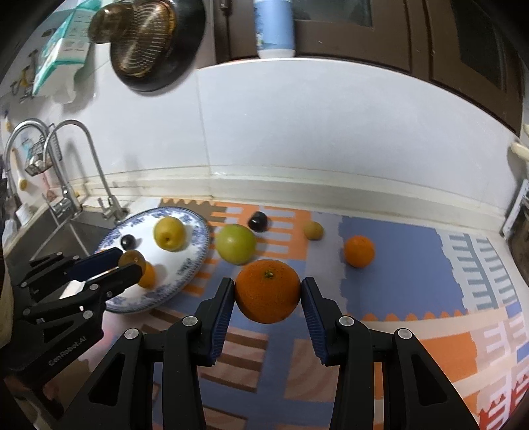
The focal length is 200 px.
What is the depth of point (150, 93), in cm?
27.5
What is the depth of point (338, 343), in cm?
6.6
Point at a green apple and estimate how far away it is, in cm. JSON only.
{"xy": [236, 244], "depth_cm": 22.8}
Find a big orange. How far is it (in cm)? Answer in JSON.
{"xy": [267, 290], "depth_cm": 10.5}
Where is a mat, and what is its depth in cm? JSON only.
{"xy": [397, 281], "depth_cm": 21.2}
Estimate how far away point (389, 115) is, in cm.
23.2
